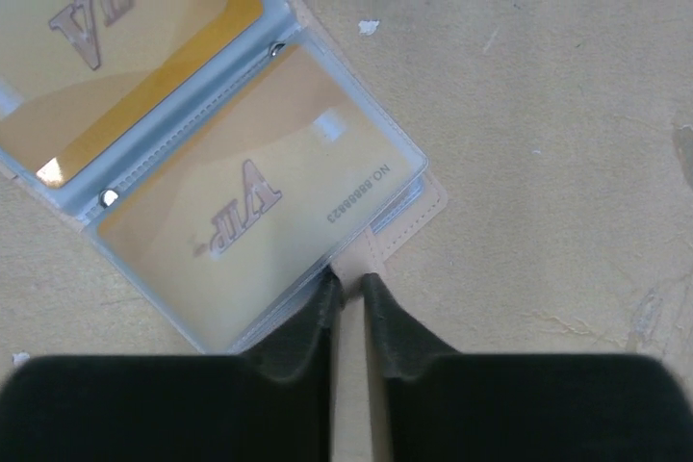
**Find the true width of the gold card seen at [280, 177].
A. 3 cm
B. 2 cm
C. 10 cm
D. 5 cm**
D

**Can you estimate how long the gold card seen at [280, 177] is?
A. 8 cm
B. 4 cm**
A

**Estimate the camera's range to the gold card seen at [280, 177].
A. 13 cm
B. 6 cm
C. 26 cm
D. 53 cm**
A

